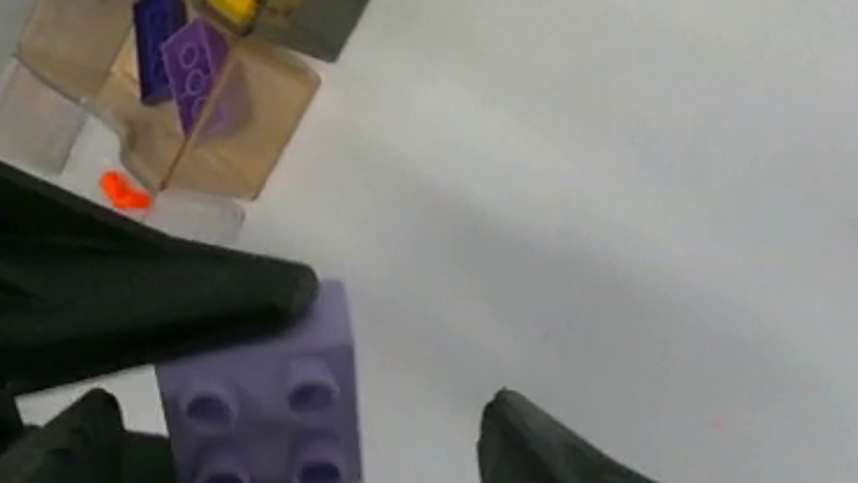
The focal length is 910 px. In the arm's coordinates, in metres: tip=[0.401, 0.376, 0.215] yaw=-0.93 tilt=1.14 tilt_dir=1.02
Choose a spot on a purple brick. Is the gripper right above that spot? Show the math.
Purple brick: at (260, 414)
Spot straight below the gripper: (302, 412)
Error right in the image ≈ -0.004 m
Error up in the image ≈ -0.001 m
Image right, in the arm's axes = (cos(yaw), sin(yaw)) = (cos(-0.93), sin(-0.93)) = (0.598, -0.802)
Image up, in the arm's axes = (-sin(yaw), cos(yaw)) = (0.802, 0.598)
Move = error right × image right + error up × image up = -0.004 × (0.598, -0.802) + (-0.001) × (0.802, 0.598) = (-0.003, 0.003) m
Goal = tip + move = (0.401, 0.376) + (-0.003, 0.003) = (0.398, 0.379) m
Length of the move = √((-0.003)² + 0.003²) = 0.004 m
Lined up (within 0.02 m)? 0.004 < 0.02, so yes
